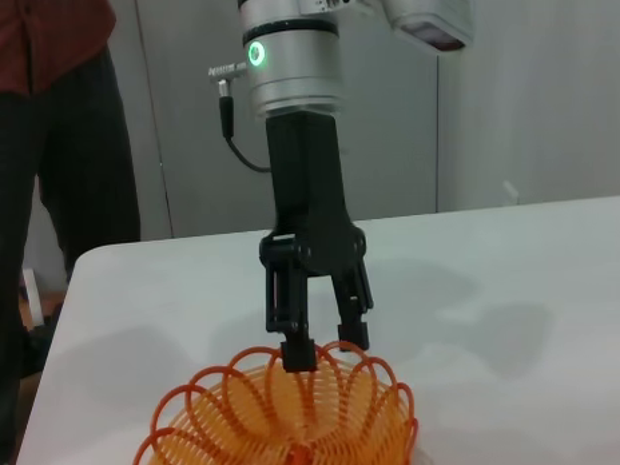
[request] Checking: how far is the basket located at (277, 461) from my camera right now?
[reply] 46.1 cm
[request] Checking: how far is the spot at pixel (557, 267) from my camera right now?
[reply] 68.7 cm
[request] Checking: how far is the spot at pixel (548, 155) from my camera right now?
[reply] 128.8 cm
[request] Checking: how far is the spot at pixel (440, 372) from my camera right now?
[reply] 54.9 cm
